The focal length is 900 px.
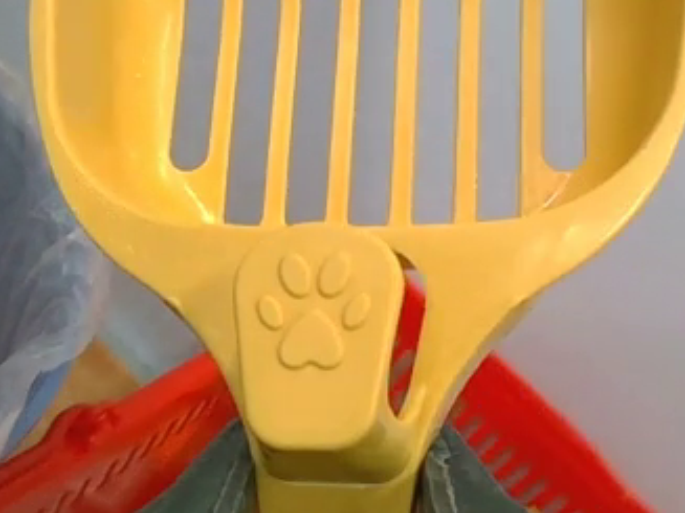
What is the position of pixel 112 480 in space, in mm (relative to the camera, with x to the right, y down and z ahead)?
(-115, 112, 440)

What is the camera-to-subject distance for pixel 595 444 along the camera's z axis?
0.628 metres

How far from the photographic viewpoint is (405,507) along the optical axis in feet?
0.380

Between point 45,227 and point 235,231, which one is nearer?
point 235,231

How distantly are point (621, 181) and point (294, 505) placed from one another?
64 mm

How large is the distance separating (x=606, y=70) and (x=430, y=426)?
0.067 meters

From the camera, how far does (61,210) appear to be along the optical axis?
1.203 feet

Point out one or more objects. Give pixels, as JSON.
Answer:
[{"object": "yellow slotted scoop", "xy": [378, 28]}]

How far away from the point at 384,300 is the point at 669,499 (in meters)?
0.572

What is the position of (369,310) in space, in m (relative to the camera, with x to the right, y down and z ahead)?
(0.003, 0.007, 0.112)

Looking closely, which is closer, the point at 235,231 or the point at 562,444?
the point at 235,231

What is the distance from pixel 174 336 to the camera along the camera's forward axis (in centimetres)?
78.3

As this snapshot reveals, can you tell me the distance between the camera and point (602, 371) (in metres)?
0.616

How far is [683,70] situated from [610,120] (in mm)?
14

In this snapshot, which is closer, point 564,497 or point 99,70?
point 99,70

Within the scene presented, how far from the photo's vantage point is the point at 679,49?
132 mm

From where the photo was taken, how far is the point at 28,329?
0.365m

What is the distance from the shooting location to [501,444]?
2.021 feet
